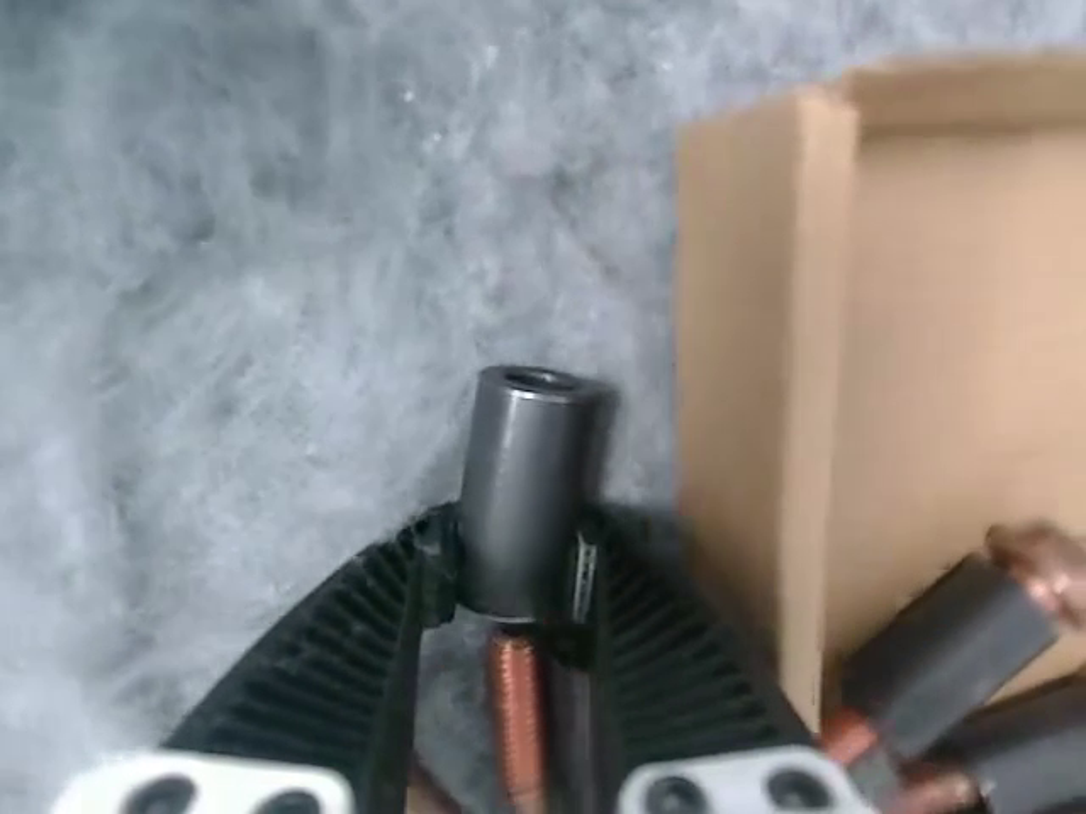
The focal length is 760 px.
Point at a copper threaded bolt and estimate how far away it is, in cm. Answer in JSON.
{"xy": [515, 670], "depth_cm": 12.2}
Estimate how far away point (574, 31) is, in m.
0.114
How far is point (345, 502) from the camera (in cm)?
12.1
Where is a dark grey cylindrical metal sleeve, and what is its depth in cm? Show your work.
Position in the image: (533, 445)
Edge pixels: (505, 619), (546, 369)
Apparent size = √((546 − 505)² + (619 − 369)²) = 253 px
Real size ≈ 3.9 cm
Depth = focal length × real size ÷ apparent size = 760 × 3.9 ÷ 253 = 11.7 cm
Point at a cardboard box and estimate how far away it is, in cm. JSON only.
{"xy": [879, 275], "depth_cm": 13.4}
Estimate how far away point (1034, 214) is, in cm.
13.9
